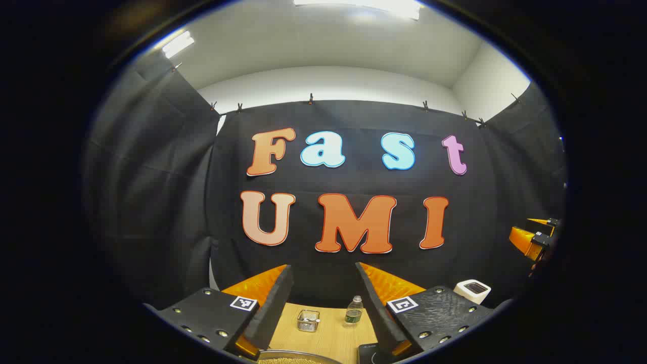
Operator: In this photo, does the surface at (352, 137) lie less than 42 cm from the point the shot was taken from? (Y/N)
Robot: N.
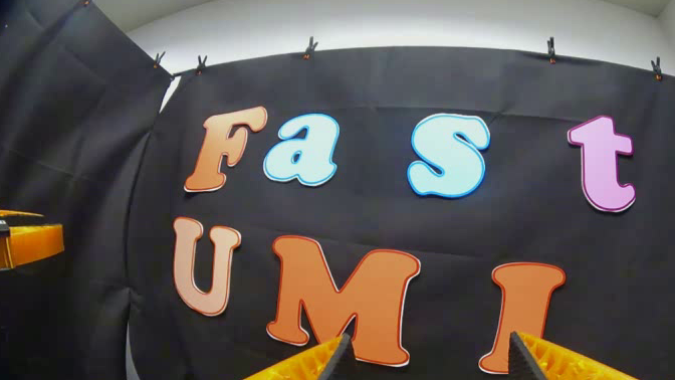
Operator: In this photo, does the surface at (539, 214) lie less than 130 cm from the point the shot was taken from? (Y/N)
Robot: Y.
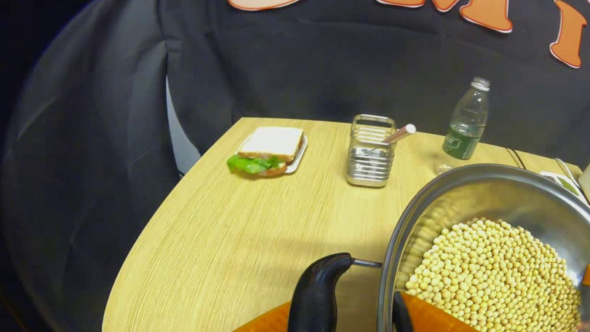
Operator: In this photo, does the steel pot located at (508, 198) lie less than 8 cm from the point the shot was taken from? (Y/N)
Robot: N.
